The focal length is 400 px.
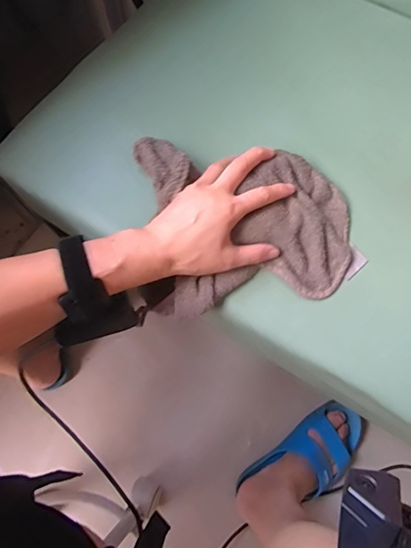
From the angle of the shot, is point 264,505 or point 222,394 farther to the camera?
point 222,394

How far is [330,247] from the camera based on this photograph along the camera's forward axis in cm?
40.7

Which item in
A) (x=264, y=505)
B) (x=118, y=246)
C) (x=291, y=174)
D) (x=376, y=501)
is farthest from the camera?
(x=264, y=505)

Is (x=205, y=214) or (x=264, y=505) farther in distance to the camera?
(x=264, y=505)

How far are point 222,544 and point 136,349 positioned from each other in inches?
15.37

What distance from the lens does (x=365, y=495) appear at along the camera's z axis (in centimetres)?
22.5

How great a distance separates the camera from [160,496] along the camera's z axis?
69.8cm

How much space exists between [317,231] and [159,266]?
16.3cm

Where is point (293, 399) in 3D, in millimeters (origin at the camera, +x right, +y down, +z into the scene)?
(167, 232, 772)

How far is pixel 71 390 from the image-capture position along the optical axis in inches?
34.10

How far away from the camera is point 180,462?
762mm

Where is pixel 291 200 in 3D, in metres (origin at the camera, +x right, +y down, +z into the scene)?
(0.091, -0.078, 0.412)

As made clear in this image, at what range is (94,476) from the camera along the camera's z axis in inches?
29.76

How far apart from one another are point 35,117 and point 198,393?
59.3 centimetres

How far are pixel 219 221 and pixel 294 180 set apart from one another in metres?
0.11

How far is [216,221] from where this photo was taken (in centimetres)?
37.2

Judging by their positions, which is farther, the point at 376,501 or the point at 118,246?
the point at 118,246

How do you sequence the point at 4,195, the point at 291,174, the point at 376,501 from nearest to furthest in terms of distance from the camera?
the point at 376,501, the point at 291,174, the point at 4,195

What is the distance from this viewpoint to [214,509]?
0.71 m

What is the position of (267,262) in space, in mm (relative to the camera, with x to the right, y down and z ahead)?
(65, -13, 413)

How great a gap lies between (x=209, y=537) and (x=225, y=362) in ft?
0.97

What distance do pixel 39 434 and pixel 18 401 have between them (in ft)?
0.24

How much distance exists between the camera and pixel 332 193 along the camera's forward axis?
0.43 metres
